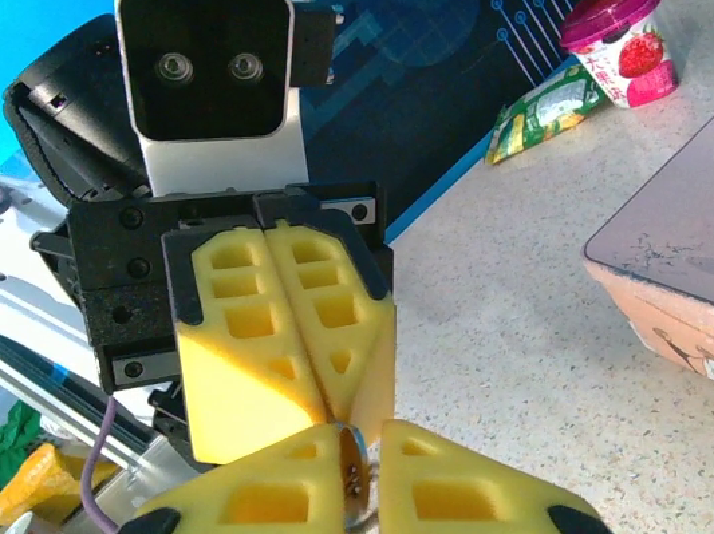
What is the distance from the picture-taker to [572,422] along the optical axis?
1.111ft

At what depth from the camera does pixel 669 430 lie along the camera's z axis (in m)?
0.295

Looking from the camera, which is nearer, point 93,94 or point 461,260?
point 93,94

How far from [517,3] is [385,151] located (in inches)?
11.32

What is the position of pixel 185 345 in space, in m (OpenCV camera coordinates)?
(-0.035, 0.016, 0.107)

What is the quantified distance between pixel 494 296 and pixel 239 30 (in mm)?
398

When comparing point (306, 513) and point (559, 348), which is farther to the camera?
point (559, 348)

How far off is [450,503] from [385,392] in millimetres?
43

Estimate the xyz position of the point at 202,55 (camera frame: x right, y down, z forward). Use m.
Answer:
(-0.039, -0.054, 0.131)

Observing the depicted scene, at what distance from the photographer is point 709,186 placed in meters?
0.283

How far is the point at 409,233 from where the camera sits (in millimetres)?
703

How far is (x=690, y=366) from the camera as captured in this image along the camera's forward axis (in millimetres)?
304

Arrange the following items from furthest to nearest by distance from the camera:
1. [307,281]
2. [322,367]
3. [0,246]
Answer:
[0,246]
[307,281]
[322,367]

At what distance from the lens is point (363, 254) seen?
13.6cm

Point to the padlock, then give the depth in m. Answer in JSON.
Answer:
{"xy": [352, 478], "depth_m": 0.091}

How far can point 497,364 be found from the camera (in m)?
0.420

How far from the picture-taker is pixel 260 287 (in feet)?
0.401

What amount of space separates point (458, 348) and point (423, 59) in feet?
1.492
